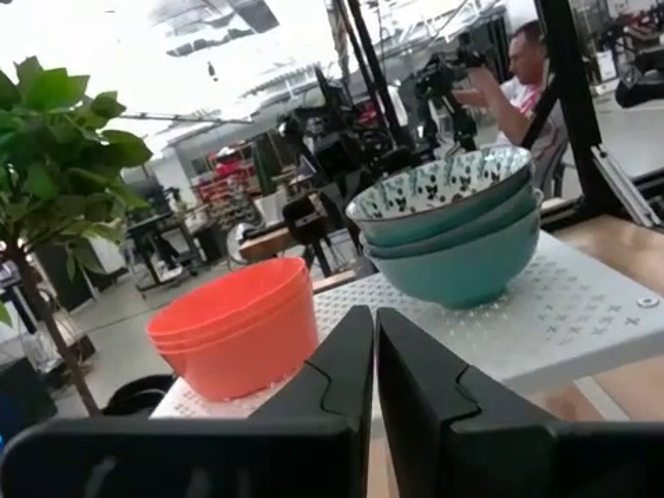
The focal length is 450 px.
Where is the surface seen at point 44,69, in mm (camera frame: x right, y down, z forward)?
(-204, -128, 320)

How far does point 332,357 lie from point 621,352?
18.4 centimetres

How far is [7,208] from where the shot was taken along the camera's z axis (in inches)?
12.55

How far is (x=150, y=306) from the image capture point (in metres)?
4.870

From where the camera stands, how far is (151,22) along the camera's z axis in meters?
3.828

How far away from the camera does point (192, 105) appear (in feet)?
13.435

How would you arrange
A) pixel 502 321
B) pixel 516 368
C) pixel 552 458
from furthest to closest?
pixel 502 321, pixel 516 368, pixel 552 458

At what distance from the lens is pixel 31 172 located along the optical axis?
311 millimetres

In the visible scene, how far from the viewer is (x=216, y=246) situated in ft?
17.193

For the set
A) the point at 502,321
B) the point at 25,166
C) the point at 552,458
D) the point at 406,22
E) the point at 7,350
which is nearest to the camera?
the point at 552,458

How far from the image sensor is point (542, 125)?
0.682m

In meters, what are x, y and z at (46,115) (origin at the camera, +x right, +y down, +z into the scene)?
(-0.205, -0.096, 0.323)

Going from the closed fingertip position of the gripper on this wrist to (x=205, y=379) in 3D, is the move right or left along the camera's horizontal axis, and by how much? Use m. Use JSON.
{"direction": "left", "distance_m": 0.091}

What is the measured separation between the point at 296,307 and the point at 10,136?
22.7cm

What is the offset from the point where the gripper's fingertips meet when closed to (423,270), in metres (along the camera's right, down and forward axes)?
(0.041, -0.007, 0.149)

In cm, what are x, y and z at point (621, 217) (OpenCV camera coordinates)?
(44.3, -4.7, 67.1)

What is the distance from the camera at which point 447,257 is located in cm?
24.7

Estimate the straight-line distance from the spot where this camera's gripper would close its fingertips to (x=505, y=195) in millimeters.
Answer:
157

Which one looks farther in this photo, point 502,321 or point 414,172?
point 414,172

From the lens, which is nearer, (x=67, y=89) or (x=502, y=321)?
(x=502, y=321)

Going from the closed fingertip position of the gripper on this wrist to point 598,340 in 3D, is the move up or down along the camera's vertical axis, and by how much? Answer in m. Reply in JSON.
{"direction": "down", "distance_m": 0.023}

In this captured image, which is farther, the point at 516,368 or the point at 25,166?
the point at 25,166

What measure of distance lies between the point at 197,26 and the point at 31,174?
13.467 feet

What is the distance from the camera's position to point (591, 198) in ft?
2.300

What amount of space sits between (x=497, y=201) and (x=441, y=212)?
0.030 metres

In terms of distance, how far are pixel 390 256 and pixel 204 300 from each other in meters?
0.168

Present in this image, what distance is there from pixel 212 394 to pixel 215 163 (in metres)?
4.314
